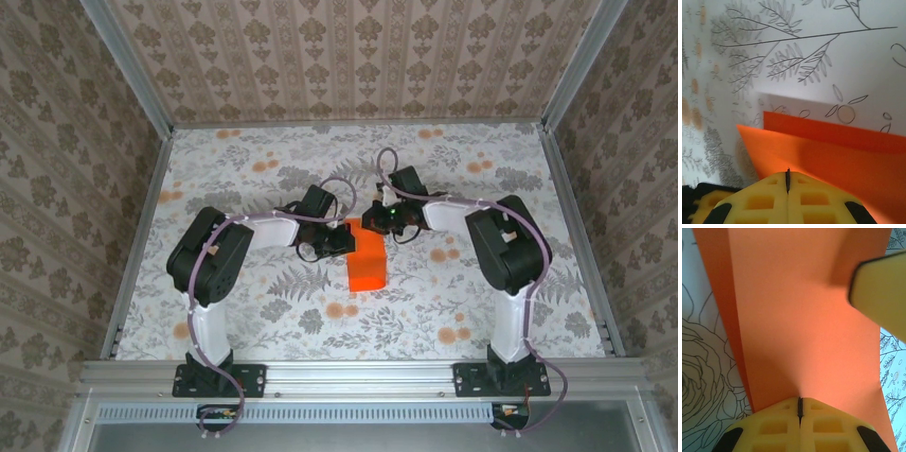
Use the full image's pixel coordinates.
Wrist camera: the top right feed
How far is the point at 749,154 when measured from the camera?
150 millimetres

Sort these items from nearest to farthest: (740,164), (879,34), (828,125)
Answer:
(879,34) → (828,125) → (740,164)

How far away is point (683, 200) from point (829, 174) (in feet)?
0.317

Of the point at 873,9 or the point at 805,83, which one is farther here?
the point at 805,83

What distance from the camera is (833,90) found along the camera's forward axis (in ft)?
0.309

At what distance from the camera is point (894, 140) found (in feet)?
0.258

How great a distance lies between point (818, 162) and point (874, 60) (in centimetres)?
6.1

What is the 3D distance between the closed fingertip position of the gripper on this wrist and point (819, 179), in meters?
0.021

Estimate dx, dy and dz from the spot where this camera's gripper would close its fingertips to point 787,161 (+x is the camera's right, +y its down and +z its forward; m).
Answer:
(-0.001, -0.002, 0.030)

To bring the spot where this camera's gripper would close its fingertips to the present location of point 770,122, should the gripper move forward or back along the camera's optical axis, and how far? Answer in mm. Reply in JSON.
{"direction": "forward", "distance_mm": 35}

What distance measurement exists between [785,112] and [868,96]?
0.172 ft

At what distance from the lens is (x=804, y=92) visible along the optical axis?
4.18 inches

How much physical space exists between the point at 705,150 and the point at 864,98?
197 mm

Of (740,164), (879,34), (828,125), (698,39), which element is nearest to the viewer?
(879,34)

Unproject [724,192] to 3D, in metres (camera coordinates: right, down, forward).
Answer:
(-0.052, 0.061, 0.134)

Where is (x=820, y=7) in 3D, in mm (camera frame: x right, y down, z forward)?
(13, -53, 92)

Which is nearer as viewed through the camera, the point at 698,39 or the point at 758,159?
the point at 758,159

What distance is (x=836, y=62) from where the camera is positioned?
91 mm

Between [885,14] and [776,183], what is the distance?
3.26 inches

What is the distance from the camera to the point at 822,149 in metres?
0.102

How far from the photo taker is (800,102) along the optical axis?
0.358 ft

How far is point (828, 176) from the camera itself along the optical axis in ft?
0.331

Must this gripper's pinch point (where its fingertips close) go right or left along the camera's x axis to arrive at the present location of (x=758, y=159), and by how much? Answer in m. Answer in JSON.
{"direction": "left", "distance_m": 0.025}

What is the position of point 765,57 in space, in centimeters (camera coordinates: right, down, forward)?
(-1.9, -3.7, 12.3)

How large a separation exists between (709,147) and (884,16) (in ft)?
0.665

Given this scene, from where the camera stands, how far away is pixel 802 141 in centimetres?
11.1

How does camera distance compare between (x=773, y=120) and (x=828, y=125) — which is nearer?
(x=828, y=125)
